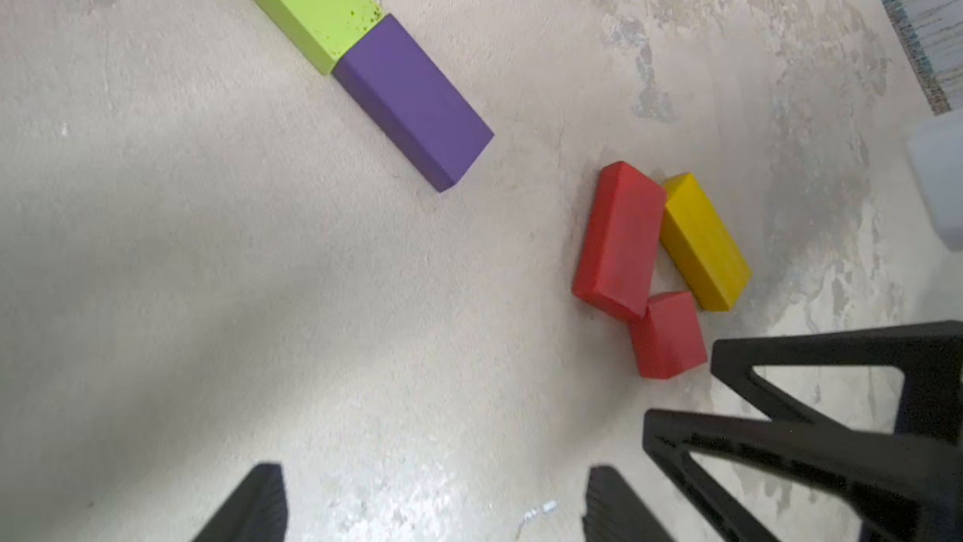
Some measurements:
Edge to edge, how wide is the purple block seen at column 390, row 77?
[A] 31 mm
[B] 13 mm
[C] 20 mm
[A]
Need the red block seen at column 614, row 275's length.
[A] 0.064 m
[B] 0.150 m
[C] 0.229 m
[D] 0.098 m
[A]
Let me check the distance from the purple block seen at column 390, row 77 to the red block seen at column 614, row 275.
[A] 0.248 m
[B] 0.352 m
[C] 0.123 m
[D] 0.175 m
[C]
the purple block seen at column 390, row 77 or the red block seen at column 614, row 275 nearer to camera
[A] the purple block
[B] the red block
[A]
